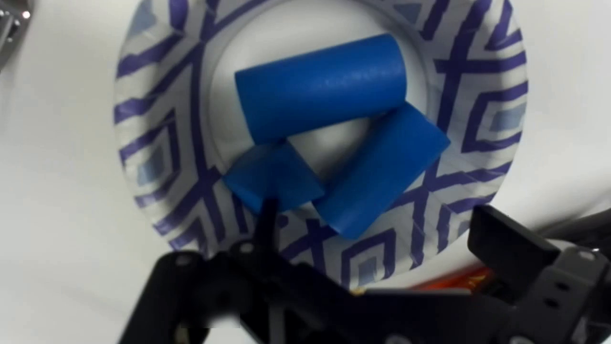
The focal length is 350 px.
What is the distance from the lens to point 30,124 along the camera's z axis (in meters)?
0.16

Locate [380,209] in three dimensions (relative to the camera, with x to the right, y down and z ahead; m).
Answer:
(0.033, 0.016, 0.159)

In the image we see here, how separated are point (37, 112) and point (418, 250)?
0.18 m

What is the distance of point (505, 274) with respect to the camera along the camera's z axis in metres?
0.13

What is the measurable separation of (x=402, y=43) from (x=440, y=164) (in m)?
0.06

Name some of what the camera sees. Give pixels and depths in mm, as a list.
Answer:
- angular block [292,170]: 153 mm

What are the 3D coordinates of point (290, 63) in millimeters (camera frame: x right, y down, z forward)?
(-7, -45, 142)

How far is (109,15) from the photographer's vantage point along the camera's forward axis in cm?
14.7

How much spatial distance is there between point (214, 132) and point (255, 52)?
4.1 centimetres

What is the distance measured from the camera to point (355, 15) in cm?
15.3

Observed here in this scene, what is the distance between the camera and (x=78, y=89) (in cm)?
15.5

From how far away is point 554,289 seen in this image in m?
0.09

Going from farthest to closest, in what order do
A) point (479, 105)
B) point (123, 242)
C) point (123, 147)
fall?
point (123, 242)
point (479, 105)
point (123, 147)

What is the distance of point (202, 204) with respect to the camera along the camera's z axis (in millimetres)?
148

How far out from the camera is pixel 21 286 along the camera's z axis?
7.18 inches

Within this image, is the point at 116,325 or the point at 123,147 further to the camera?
the point at 116,325

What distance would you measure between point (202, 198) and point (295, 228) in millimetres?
46

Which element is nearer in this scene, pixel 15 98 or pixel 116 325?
pixel 15 98
